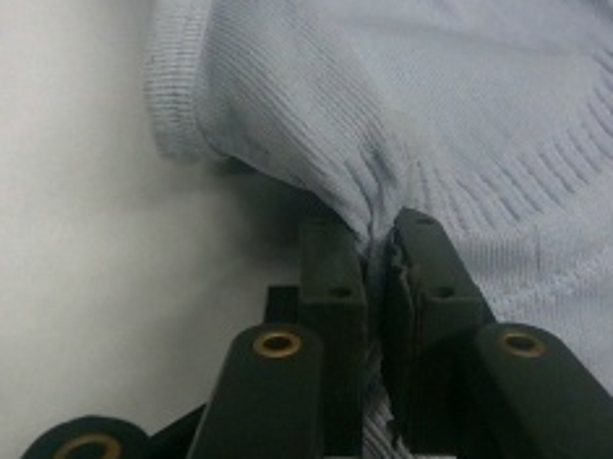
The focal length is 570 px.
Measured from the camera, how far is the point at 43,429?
121mm

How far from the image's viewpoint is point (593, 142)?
0.171 meters

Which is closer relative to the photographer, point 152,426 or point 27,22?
point 152,426

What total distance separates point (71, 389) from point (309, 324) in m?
0.073

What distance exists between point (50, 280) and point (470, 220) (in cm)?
10.3

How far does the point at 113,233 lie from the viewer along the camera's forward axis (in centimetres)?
14.8

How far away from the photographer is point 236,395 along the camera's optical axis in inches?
2.52

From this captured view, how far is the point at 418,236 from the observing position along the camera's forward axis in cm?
9.6

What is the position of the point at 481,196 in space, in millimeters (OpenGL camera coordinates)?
(44, 8, -143)

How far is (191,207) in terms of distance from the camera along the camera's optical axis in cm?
15.7

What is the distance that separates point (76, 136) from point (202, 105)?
6.3cm

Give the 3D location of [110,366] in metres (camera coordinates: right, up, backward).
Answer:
(-0.045, -0.032, -0.130)

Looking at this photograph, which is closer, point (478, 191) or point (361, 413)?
point (361, 413)

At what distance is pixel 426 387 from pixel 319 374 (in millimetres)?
20

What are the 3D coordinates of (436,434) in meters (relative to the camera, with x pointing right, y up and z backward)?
(0.019, -0.030, -0.081)

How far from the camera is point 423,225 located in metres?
0.102

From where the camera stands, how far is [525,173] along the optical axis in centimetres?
15.6

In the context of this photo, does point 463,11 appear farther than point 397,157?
Yes

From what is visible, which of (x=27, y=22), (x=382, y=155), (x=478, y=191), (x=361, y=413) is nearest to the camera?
(x=361, y=413)

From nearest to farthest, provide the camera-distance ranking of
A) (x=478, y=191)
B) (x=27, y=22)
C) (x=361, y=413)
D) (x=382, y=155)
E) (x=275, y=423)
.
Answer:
(x=275, y=423) < (x=361, y=413) < (x=382, y=155) < (x=478, y=191) < (x=27, y=22)

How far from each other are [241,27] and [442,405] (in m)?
0.083

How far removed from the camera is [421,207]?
129mm

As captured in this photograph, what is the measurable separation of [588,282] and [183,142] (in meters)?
0.108
